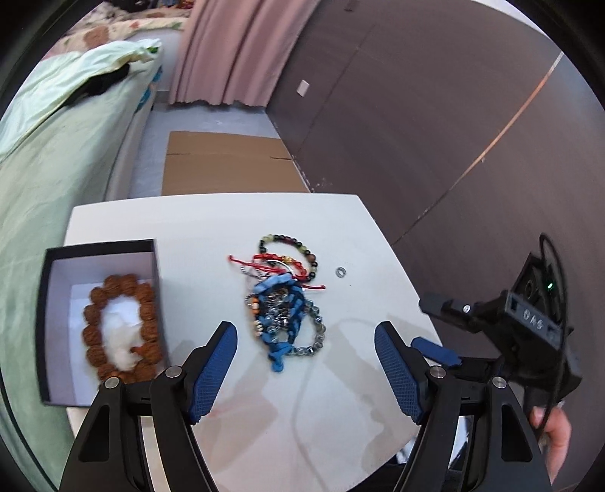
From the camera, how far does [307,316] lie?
0.787 ft

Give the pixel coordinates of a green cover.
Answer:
[57,170]

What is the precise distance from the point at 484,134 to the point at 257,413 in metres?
0.760

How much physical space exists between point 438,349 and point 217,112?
1.699m

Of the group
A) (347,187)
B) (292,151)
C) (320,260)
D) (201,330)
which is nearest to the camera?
(201,330)

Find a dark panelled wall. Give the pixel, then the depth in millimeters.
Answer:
(415,114), 588 millimeters

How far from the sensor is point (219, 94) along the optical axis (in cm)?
115.2

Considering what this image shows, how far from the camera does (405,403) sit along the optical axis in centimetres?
7.2

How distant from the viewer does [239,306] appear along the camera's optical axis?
215 mm

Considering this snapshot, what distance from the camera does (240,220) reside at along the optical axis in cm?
27.1

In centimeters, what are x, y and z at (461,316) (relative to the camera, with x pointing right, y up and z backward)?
(12.0, -4.0, -14.5)

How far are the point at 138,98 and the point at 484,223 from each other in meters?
1.145

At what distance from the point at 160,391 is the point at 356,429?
205 mm

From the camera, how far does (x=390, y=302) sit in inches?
11.74

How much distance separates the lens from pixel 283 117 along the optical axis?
50.11 inches

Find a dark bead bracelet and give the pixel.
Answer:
(303, 250)

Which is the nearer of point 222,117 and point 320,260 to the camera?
point 320,260

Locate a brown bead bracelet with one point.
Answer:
(148,303)

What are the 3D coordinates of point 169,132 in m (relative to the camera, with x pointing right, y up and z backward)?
(-0.742, 0.721, -0.973)

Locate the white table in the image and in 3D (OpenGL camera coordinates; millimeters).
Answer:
[212,220], at (-107, 50, -253)

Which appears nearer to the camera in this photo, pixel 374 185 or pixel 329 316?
pixel 329 316

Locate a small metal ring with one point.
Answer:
[340,271]

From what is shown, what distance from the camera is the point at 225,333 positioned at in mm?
100
